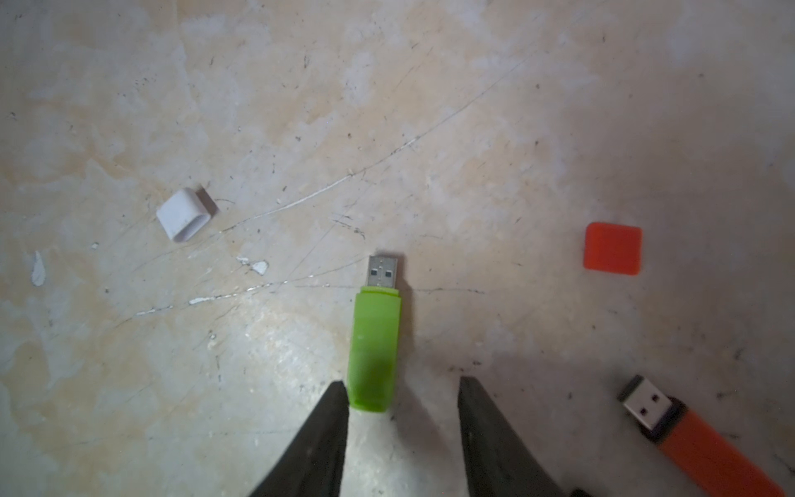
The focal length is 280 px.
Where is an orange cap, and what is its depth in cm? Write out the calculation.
Pixel: (613, 249)
Opposite edges: (610, 272), (616, 224)
Size in pixels = sqrt((616 - 610)^2 + (272 - 224)^2) = 48 px
Physical size: about 1.8 cm
Depth = focal length * physical size / size in pixels = 280 * 1.8 / 48 = 10.5 cm
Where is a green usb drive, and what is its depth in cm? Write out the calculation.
Pixel: (374, 344)
Opposite edges: (352, 332), (397, 335)
Size in pixels = sqrt((397 - 352)^2 + (335 - 332)^2) = 45 px
Physical size: about 1.8 cm
Depth = focal length * physical size / size in pixels = 280 * 1.8 / 45 = 11.2 cm
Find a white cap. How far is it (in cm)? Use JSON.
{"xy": [184, 214], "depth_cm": 12.6}
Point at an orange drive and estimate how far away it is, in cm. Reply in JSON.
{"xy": [689, 435], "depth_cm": 9.5}
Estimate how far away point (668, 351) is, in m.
0.105
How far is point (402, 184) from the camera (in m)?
0.124
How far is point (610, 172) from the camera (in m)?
0.114
